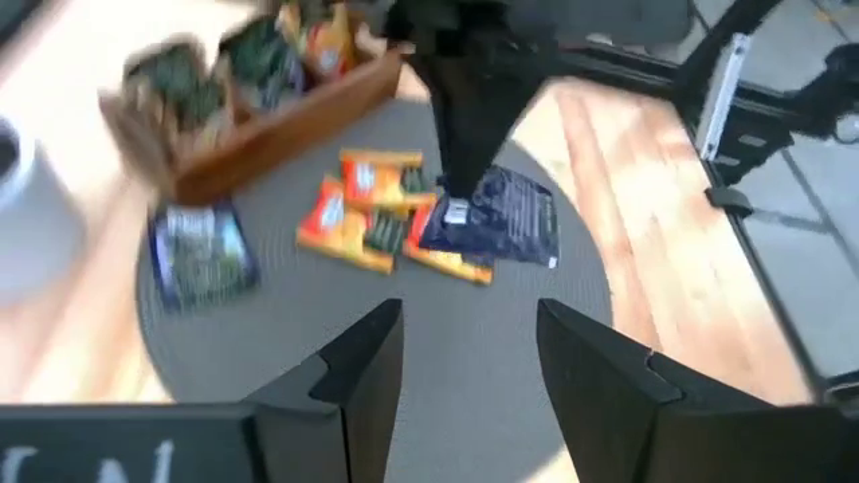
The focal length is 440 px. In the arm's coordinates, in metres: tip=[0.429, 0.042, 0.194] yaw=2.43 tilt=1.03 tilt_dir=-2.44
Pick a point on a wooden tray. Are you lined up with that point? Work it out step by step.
Wooden tray: at (255, 128)
Where the gripper would land if it went straight down: (374, 470)
Gap right in the image ~ -0.111 m
Gap up in the image ~ 0.209 m
Image right, in the arm's axes = (cos(yaw), sin(yaw)) = (cos(2.43), sin(2.43)) = (-0.757, 0.653)
Image up, in the arm's axes = (-sin(yaw), cos(yaw)) = (-0.653, -0.757)
Move = gap right * image right + gap up * image up = -0.111 * (-0.757, 0.653) + 0.209 * (-0.653, -0.757) = (-0.052, -0.231) m
New position = tip + move = (0.429, 0.042) + (-0.052, -0.231) = (0.377, -0.189) m
Distance to move = sqrt((-0.052)**2 + (-0.231)**2) = 0.237 m
Lined up (within 0.02 m)? 0.237 >= 0.02, so no
